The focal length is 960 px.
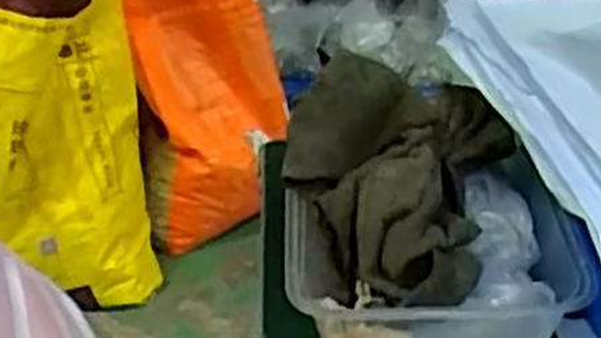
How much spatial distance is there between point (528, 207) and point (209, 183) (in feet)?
4.601

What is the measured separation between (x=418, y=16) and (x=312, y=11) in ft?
1.118

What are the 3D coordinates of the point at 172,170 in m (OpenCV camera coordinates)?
(-0.237, 0.002, 1.829)

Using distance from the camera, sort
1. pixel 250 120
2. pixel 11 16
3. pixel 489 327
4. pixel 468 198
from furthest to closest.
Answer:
pixel 250 120, pixel 11 16, pixel 468 198, pixel 489 327

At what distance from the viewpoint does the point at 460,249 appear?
364mm

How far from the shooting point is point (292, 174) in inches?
15.79

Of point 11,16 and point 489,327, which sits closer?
point 489,327

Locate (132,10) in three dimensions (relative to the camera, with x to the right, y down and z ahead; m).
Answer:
(-0.333, -0.316, 1.938)

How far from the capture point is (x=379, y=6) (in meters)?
2.446

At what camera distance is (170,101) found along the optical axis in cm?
198.2

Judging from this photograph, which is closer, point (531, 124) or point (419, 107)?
point (531, 124)

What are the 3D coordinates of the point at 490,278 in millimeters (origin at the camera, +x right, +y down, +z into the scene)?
(73, 43, 370)

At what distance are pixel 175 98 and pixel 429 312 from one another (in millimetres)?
1680

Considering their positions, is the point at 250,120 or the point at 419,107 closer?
the point at 419,107

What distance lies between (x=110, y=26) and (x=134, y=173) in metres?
0.273

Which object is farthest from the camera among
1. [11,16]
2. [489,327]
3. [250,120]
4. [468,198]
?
[250,120]

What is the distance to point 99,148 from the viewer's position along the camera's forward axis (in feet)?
5.662

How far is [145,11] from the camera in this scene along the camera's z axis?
1.920 metres

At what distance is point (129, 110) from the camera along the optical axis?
5.959ft

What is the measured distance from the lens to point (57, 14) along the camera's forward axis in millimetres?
1527

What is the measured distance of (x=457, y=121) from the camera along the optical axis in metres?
0.428

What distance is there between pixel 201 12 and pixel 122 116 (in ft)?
0.825

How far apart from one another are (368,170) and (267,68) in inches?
60.85
